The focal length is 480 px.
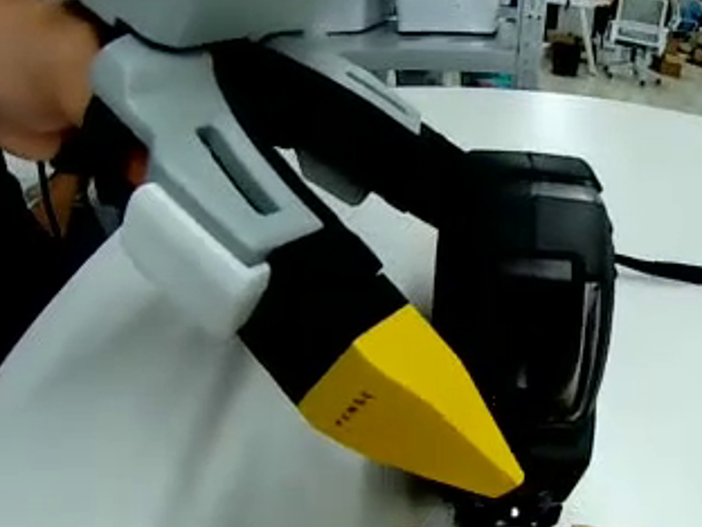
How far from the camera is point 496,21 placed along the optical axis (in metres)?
1.025

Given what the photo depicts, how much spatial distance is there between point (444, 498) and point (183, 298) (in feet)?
0.307

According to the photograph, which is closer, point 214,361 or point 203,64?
point 203,64

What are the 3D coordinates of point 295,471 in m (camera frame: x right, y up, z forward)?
(-0.021, -0.066, 0.145)

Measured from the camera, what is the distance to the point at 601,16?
327.6 cm

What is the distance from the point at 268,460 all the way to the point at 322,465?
0.063ft

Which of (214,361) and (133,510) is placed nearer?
(133,510)

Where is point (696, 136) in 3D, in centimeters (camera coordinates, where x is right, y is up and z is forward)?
(32.7, 13.7, 36.7)

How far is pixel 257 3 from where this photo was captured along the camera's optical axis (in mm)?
111

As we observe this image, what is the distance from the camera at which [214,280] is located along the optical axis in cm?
8.5

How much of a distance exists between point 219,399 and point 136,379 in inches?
1.84

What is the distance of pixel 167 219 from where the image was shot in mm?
85

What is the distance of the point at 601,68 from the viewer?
136.07 inches

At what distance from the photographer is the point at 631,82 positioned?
3.325m

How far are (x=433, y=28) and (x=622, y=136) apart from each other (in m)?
0.863

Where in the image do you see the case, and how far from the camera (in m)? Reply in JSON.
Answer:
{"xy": [538, 300], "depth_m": 0.094}

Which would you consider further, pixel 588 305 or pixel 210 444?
pixel 210 444

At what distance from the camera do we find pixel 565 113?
0.417m
